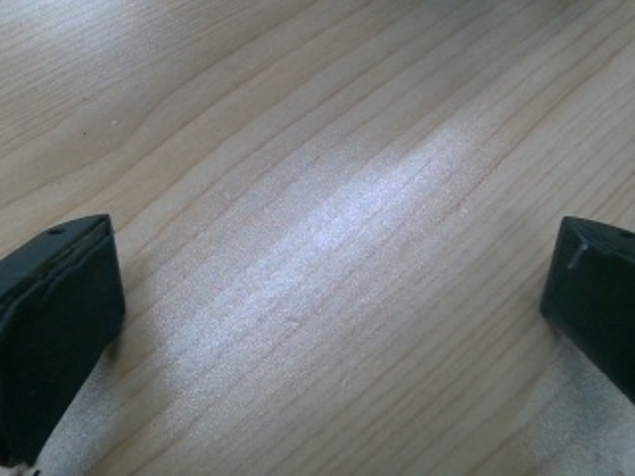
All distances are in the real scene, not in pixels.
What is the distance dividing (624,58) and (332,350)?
123 mm

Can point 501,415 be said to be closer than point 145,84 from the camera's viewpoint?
Yes

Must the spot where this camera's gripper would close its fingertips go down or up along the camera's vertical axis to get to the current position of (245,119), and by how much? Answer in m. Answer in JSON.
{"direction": "up", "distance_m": 0.034}

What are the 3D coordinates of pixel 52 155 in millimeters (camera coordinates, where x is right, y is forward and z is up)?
(-68, 109, 21)

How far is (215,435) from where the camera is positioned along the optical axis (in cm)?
8.6

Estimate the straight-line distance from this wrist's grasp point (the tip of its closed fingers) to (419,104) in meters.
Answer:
0.045

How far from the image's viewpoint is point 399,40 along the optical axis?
129mm

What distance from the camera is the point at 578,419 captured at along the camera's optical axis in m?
0.090

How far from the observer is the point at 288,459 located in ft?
0.279

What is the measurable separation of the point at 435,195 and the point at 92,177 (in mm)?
86

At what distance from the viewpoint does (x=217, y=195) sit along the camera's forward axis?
0.106 m

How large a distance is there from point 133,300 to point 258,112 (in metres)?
0.058

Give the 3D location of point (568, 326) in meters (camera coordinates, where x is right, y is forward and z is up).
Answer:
(0.048, 0.082, -0.017)

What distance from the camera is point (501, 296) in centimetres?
10.0

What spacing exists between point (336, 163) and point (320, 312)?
0.039m

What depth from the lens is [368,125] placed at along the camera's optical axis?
0.381ft

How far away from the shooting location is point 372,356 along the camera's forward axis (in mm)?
93

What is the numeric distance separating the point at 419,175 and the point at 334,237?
0.028 meters

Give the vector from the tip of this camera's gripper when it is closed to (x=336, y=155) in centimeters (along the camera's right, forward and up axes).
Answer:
(-0.2, 0.0, 2.3)

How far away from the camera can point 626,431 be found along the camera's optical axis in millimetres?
90

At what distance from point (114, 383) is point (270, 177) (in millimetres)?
59

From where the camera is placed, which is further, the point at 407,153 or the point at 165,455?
the point at 407,153

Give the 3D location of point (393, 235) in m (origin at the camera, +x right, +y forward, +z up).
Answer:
(0.018, 0.104, 0.001)

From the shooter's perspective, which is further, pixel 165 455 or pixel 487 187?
pixel 487 187

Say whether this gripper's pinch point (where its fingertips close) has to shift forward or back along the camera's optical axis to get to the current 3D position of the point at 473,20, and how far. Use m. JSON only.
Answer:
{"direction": "forward", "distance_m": 0.021}
